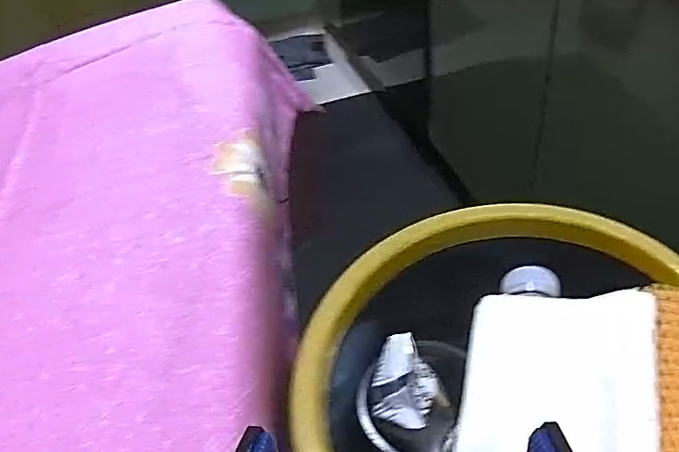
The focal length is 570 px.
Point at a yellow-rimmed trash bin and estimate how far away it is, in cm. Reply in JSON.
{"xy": [530, 225], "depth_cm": 31.5}
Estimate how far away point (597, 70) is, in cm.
63.1
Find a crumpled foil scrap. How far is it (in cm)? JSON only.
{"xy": [410, 378], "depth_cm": 30.3}
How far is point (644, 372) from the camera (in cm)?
23.9
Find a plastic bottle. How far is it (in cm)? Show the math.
Position in the image: (530, 282)
Edges: (502, 278), (560, 282)
Size in pixels = √((560 − 502)² + (282 − 278)²) = 58 px
Physical size ≈ 3.3 cm
Distance from the camera = focal length × physical size / size in pixels = 570 × 3.3 / 58 = 32.4 cm
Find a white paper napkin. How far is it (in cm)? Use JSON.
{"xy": [549, 406], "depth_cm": 24.1}
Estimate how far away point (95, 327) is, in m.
0.220
